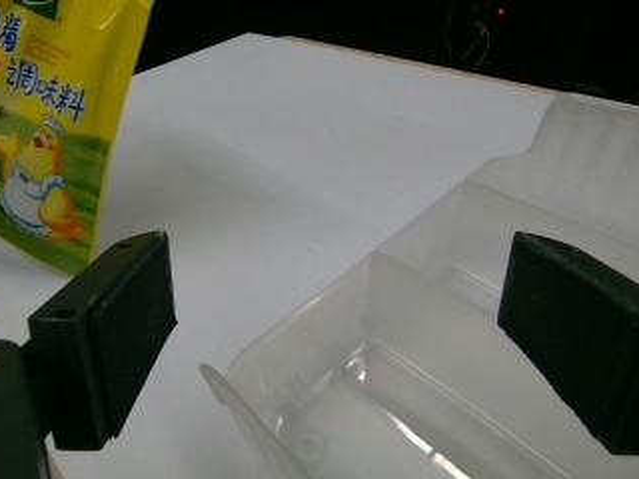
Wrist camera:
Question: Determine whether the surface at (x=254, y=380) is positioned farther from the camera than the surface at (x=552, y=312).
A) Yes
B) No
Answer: A

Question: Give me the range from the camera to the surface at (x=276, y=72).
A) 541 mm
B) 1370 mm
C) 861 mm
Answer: A

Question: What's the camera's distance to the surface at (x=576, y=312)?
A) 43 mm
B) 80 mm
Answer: B

